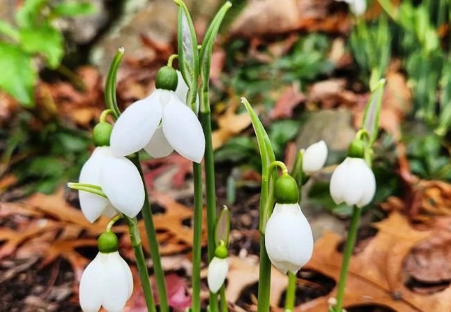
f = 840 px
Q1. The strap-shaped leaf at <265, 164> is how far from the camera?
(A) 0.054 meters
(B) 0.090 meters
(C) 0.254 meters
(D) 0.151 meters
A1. (C)

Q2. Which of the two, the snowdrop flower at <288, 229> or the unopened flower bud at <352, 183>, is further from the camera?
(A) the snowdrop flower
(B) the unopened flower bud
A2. (B)

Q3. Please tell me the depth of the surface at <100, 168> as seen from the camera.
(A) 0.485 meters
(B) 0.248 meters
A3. (B)

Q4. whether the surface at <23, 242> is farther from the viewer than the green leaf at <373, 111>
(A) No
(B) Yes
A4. (B)

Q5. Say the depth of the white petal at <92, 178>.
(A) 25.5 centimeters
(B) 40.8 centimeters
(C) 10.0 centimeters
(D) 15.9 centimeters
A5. (A)

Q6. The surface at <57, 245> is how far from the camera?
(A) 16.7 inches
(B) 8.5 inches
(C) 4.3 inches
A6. (A)

